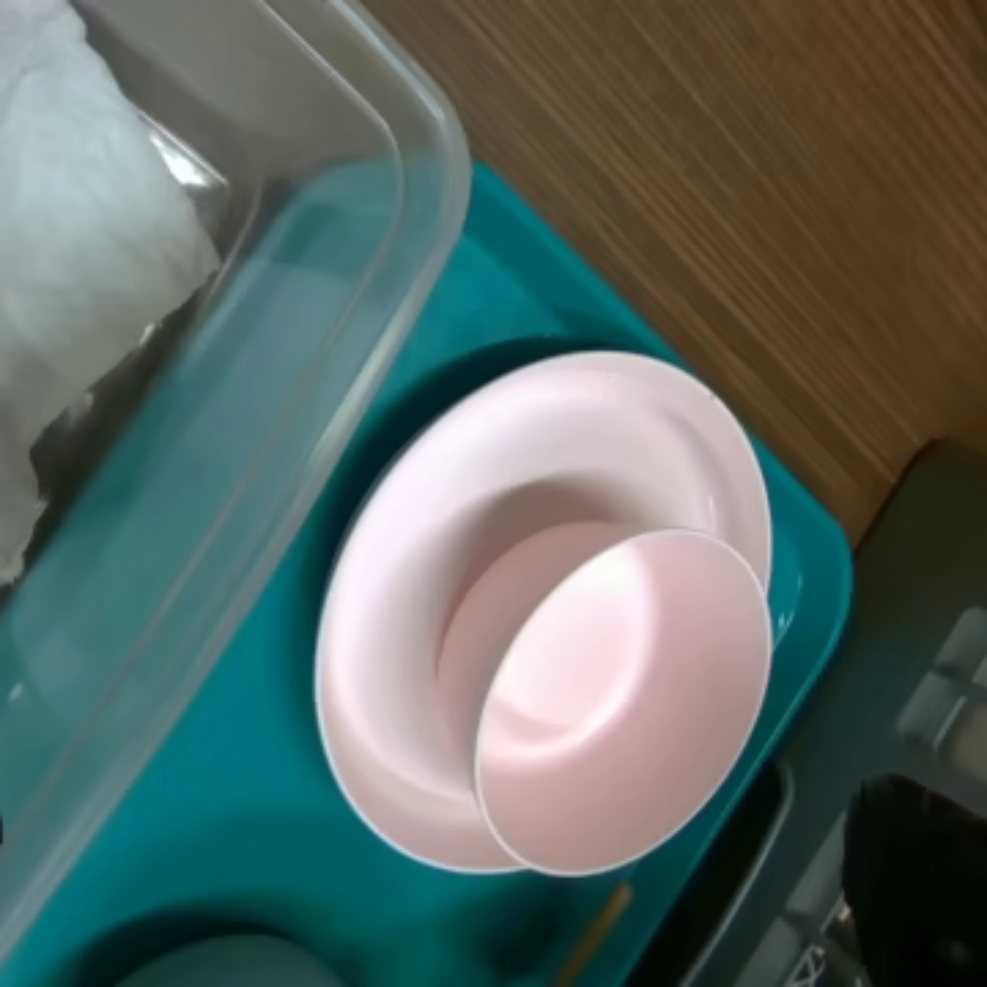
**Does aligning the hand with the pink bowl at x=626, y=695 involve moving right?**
Yep.

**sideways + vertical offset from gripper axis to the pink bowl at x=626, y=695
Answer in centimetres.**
Move the gripper 7.8 cm to the right and 14.9 cm down.

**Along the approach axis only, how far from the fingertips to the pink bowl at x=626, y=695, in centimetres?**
Close to 20.5 cm.

